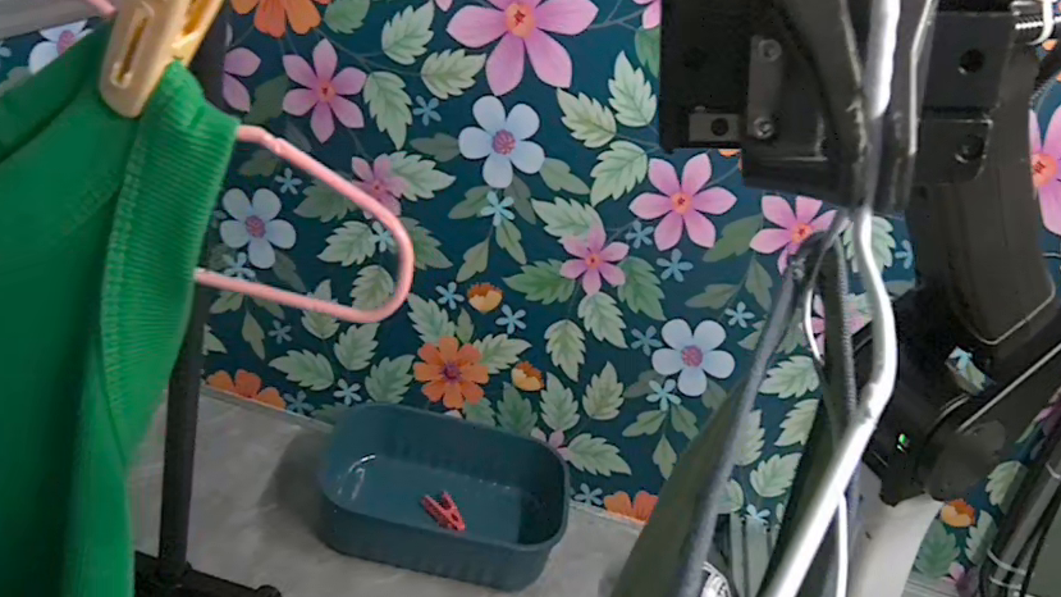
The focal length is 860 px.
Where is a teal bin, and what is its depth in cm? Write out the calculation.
Location: (401, 455)
Endpoints: (323, 468), (565, 524)
Size in the image = sqrt((565 - 323)^2 + (524 - 468)^2) = 248 px
Physical size ≈ 26.0 cm
Depth = focal length * physical size / size in the image = 860 * 26.0 / 248 = 90.2 cm
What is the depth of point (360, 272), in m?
0.99
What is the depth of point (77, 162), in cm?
24.4
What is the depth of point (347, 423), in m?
0.92
